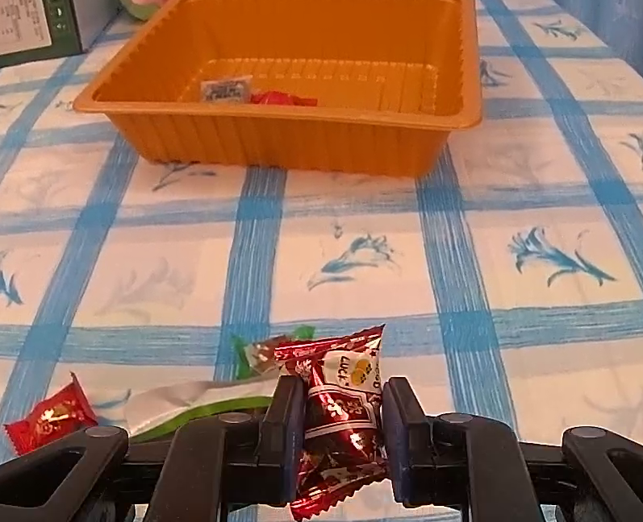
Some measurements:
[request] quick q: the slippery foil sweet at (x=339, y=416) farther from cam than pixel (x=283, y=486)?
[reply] Yes
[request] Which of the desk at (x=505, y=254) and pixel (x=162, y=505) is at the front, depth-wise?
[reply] Pixel (x=162, y=505)
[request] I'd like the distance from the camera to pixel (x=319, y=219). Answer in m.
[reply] 0.375 m
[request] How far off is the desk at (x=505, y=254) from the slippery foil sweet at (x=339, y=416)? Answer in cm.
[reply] 23.5 cm
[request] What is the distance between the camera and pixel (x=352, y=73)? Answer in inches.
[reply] 19.8 in
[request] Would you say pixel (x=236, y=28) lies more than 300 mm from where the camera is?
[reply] Yes
